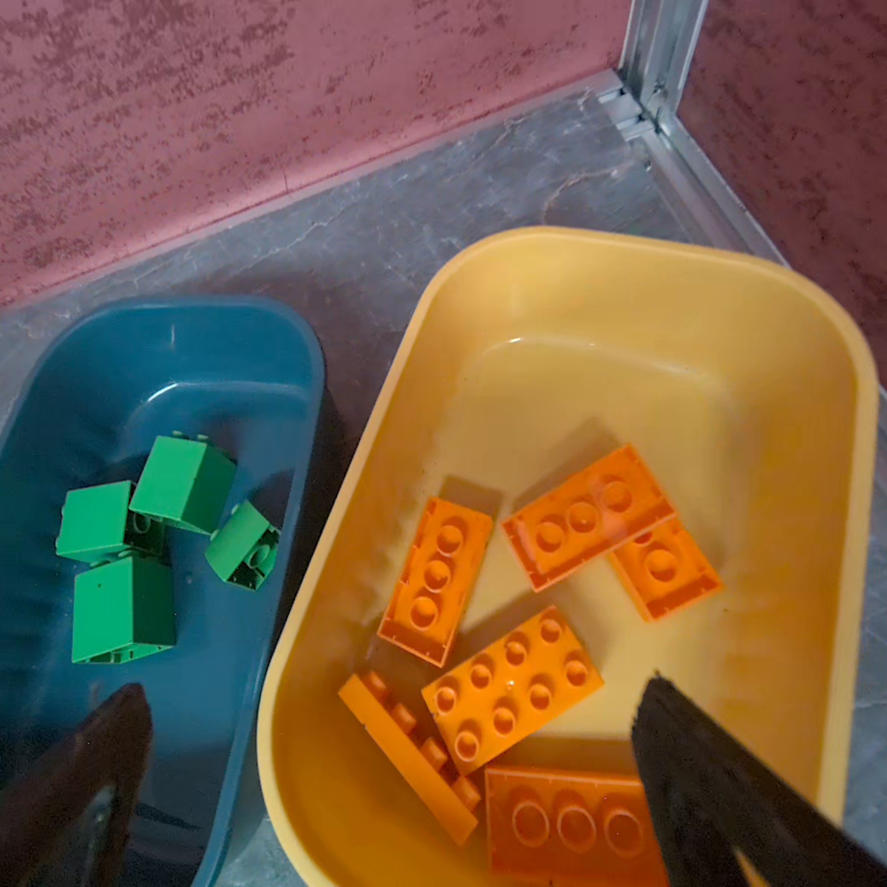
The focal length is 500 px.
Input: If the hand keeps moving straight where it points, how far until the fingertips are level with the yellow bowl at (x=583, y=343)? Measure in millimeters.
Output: Roughly 185 millimetres.
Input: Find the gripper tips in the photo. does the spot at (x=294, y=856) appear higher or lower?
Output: Lower.
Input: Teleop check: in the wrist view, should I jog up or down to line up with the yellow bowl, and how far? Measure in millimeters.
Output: 10 millimetres up.
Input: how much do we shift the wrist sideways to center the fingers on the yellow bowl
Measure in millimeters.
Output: 105 millimetres right.
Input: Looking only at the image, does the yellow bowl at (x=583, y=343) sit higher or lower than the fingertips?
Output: Higher.
